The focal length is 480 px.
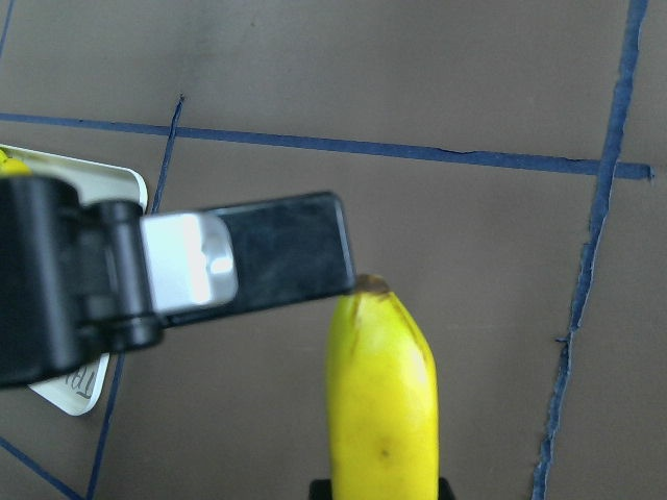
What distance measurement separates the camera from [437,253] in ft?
1.140

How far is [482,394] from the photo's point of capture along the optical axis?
0.322m

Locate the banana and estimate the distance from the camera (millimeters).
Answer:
(383,396), 111 millimeters

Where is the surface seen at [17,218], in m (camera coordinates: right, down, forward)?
(-0.051, -0.005, 0.077)

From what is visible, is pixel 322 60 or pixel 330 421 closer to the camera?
pixel 330 421

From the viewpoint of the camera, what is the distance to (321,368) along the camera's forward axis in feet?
1.258

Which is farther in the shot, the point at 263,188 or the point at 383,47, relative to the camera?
the point at 263,188

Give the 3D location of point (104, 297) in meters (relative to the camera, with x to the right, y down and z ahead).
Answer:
(-0.036, 0.008, 0.075)

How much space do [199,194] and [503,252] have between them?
29.0 cm

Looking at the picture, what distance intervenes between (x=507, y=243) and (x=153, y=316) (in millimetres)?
286

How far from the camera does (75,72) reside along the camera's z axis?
59.5 centimetres

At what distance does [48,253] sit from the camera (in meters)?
0.072

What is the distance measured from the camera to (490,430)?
316mm

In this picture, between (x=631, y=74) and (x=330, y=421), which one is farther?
(x=631, y=74)

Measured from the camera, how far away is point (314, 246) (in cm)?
9.5

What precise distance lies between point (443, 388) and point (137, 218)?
290 millimetres

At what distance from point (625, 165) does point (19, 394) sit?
2.150 feet

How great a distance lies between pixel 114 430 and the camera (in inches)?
19.11
